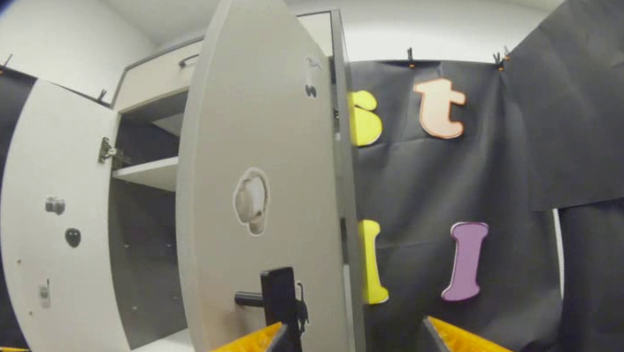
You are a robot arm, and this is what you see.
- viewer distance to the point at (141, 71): 58 cm
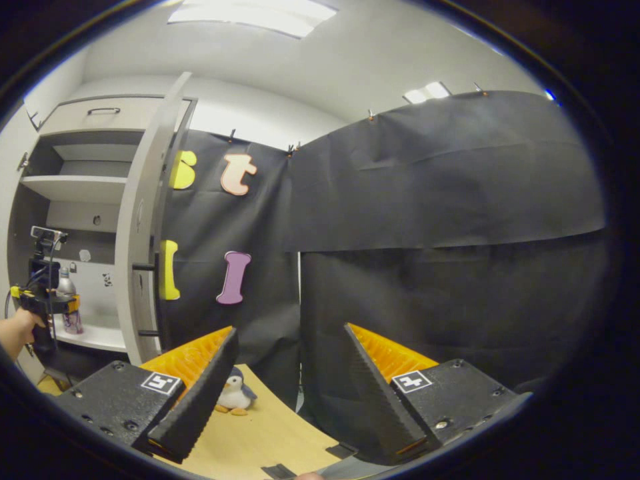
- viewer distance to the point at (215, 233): 93 cm
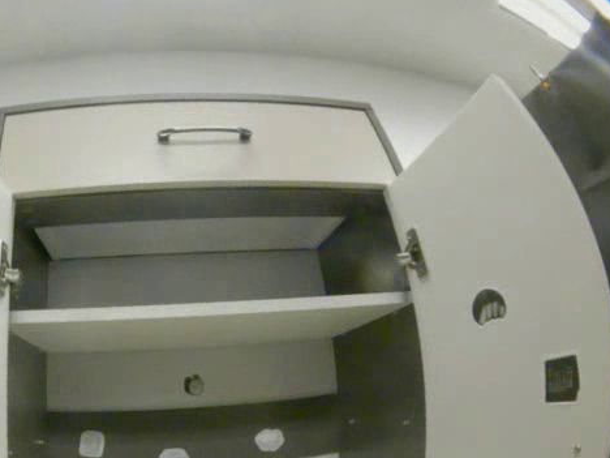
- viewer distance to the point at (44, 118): 46 cm
